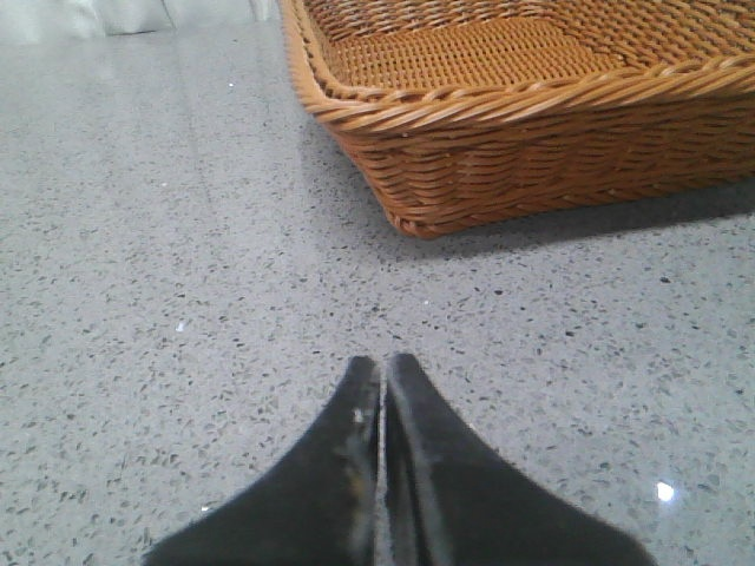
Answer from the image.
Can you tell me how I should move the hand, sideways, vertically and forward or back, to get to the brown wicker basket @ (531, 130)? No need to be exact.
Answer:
Right: 5 cm, up: 4 cm, forward: 10 cm.
